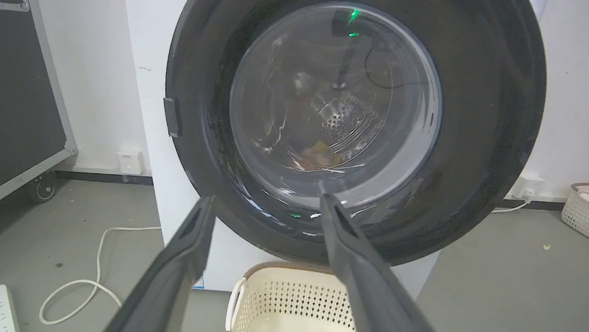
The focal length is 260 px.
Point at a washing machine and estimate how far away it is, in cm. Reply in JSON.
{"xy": [364, 101], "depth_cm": 44.8}
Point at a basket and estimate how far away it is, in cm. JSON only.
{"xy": [290, 331], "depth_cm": 60.2}
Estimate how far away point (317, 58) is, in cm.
41.8
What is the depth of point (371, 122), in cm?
46.3
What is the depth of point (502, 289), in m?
0.734
